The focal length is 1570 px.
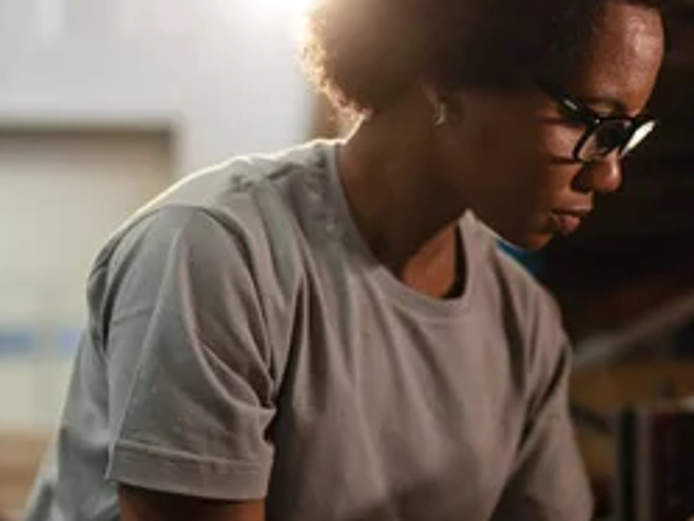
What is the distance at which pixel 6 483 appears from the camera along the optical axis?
857cm

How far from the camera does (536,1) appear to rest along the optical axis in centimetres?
148

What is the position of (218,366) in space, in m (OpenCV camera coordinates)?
(-0.12, 0.10, 1.48)

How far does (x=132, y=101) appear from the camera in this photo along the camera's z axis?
45.7ft

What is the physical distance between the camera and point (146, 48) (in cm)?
1399

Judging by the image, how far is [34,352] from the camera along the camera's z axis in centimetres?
1357

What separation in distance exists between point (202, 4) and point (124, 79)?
0.96m

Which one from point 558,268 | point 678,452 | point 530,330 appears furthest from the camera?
point 558,268

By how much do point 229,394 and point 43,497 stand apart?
320 mm

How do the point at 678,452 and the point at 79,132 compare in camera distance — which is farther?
the point at 79,132

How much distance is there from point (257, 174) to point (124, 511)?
38 centimetres

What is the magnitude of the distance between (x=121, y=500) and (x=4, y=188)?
42.3ft

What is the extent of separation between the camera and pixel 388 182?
5.42ft

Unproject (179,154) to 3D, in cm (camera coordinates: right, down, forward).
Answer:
(-144, -91, 1394)

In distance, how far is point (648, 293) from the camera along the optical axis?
26.2 ft

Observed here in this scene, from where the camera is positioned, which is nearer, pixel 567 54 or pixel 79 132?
pixel 567 54

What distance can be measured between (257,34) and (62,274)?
270 cm

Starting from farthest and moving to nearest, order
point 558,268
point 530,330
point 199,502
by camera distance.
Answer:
point 558,268 > point 530,330 > point 199,502

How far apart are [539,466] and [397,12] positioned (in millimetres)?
613

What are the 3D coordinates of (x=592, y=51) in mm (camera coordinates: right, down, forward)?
(234, -199, 1497)

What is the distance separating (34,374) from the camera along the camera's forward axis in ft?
44.3

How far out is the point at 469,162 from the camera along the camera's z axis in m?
1.57
